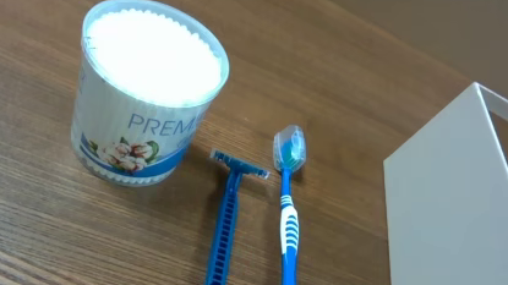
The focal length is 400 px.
Sanity check: how long is the jar located at 145,91 really?
(A) 0.16 m
(B) 0.05 m
(C) 0.11 m
(D) 0.08 m
-> (C) 0.11 m
Quick check: width of the jar located at 145,91?
(A) 0.05 m
(B) 0.07 m
(C) 0.02 m
(D) 0.03 m
-> (B) 0.07 m
What's the depth of the jar located at 145,91 in this frame?
(A) 0.39 m
(B) 0.20 m
(C) 0.76 m
(D) 0.10 m
-> (B) 0.20 m
